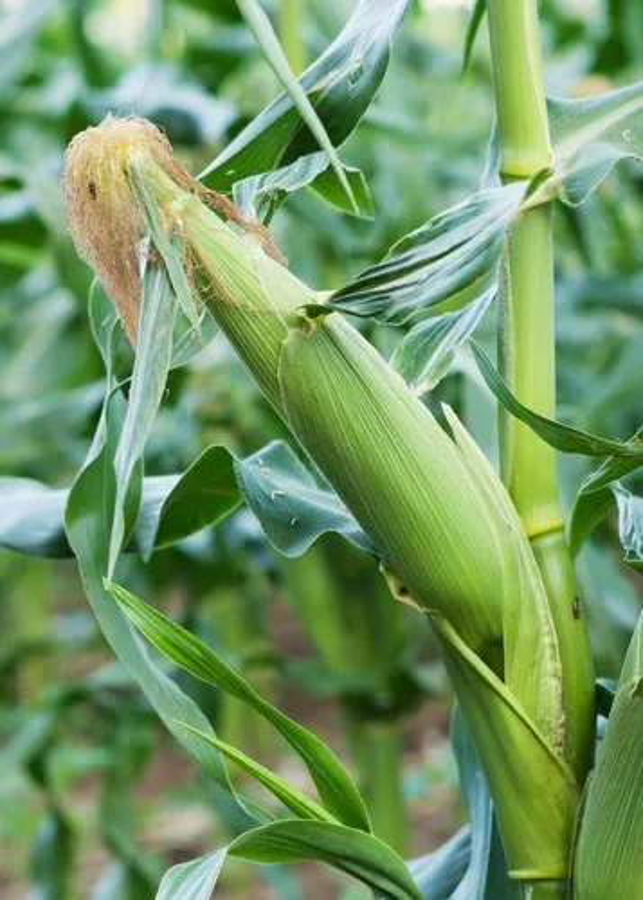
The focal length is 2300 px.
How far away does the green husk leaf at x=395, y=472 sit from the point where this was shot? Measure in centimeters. 84.0 centimeters.
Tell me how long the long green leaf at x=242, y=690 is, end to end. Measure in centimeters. 13.5 centimeters.
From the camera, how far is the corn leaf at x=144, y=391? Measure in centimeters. 83.7 centimeters.
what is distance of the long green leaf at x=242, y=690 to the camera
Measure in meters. 0.880 meters.
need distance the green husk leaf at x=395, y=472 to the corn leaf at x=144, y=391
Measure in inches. 3.8 inches.
